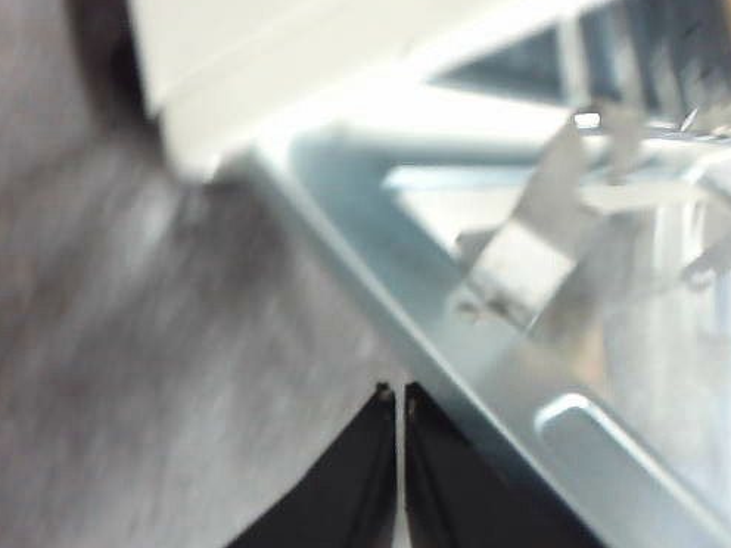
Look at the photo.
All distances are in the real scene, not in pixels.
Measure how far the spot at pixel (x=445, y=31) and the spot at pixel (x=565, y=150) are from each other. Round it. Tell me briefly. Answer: My estimate is 7 centimetres.
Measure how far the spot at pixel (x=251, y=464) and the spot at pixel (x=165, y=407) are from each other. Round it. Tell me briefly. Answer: My estimate is 3 centimetres.
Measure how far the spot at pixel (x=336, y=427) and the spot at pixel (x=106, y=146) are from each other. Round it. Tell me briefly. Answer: My estimate is 10 centimetres.
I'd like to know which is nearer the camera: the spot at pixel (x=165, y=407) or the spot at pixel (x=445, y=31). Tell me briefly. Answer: The spot at pixel (x=445, y=31) is in front.
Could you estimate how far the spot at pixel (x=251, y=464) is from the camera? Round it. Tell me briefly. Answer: Depth: 18 centimetres.
